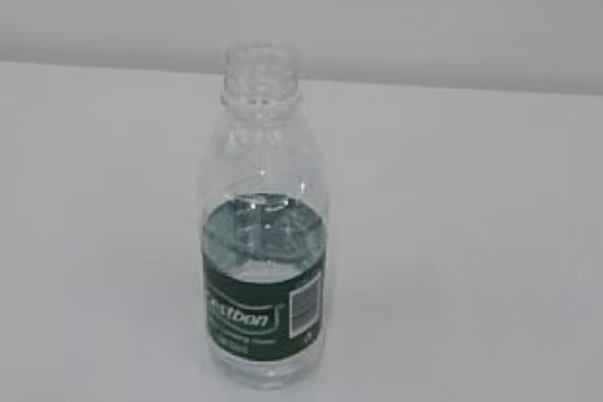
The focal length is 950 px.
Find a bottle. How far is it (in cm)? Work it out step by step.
Pixel: (263, 198)
Edge pixels: (200, 216), (327, 216)
Span in the image = 327 - 200 = 127 px
Real span ≈ 5.6 cm
Distance = focal length * real span / span in the image = 950 * 5.6 / 127 = 41.9 cm
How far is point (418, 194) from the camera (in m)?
0.581
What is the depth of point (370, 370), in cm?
47.7
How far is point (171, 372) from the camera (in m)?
0.474
